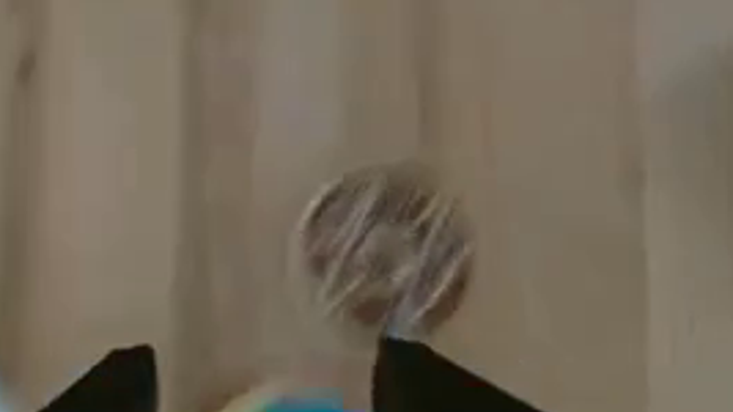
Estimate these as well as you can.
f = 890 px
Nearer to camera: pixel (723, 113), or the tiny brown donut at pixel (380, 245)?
The tiny brown donut at pixel (380, 245)
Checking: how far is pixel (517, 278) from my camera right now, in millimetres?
287 millimetres
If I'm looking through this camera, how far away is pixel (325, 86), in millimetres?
275 millimetres
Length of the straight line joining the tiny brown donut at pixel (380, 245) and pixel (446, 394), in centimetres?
17.8 centimetres
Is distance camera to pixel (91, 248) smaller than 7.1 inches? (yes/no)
No
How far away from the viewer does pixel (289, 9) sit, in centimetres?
27.5 centimetres
